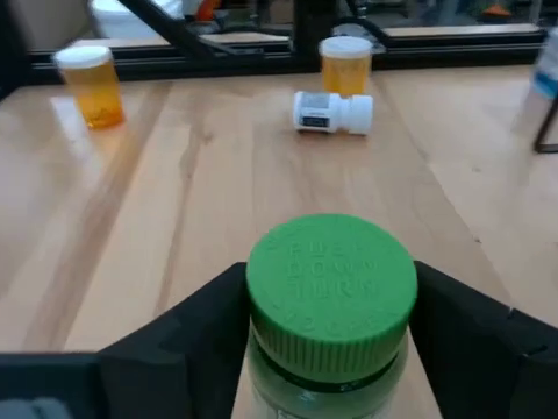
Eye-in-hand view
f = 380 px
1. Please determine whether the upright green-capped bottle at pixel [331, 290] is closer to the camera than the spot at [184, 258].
Yep.
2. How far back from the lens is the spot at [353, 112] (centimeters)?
32.1 cm.
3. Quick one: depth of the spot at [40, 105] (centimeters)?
41.6 cm.
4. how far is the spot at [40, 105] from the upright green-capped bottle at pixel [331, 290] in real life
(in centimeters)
44.6 cm.
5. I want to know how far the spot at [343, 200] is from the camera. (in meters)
0.269 m.
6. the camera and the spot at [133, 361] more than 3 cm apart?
Yep.
